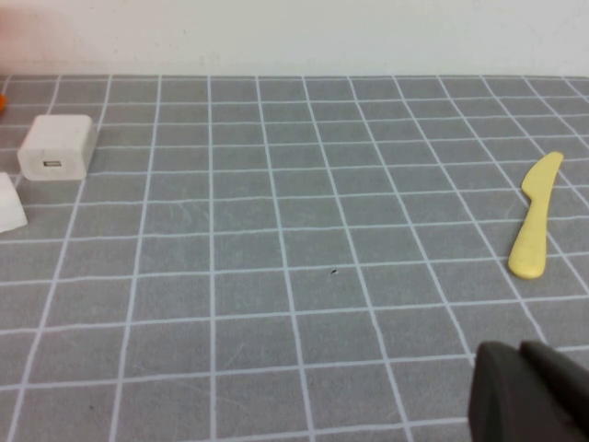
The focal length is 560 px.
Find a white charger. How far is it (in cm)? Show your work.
Location: (56, 151)
Endpoints: (20, 147), (94, 147)
Size in pixels = 94 - 20 = 74 px
True size ~ 5.6 cm
Distance from the camera = focal length * true size / size in pixels = 560 * 5.6 / 74 = 42.4 cm
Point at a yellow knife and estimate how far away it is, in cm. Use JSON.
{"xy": [526, 262], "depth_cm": 39.6}
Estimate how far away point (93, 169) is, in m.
0.453
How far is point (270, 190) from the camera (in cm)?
44.8
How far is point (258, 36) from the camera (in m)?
0.583
